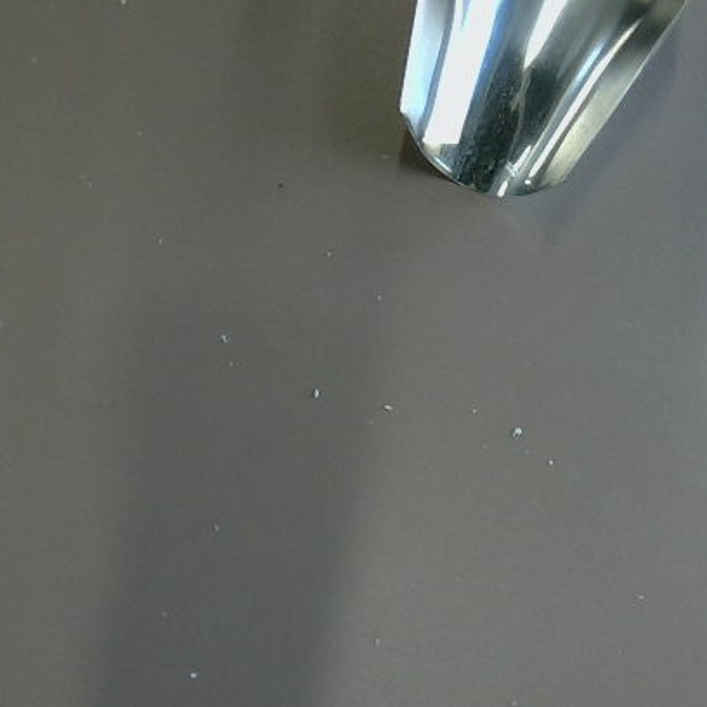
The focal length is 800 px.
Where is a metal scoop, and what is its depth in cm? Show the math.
Position in the image: (550, 0)
Edge pixels: (414, 16), (650, 56)
Size in pixels = sqrt((650 - 414)^2 + (56 - 16)^2) = 239 px
Actual size ≈ 8.6 cm
Distance from the camera = focal length * actual size / size in pixels = 800 * 8.6 / 239 = 28.8 cm
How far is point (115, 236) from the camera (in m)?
0.319
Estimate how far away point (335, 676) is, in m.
0.316
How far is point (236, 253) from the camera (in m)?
0.319
